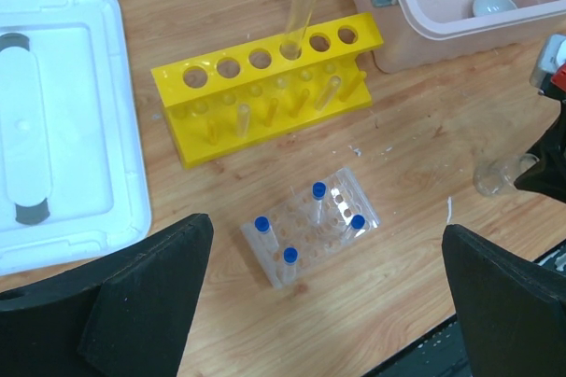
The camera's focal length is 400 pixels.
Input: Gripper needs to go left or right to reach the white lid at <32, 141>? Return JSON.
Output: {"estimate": "left"}
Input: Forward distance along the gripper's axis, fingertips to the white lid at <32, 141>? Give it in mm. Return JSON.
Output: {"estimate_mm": 199}
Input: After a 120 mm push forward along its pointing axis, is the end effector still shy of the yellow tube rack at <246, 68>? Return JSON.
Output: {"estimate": true}
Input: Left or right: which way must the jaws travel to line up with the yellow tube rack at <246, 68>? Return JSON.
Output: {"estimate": "left"}
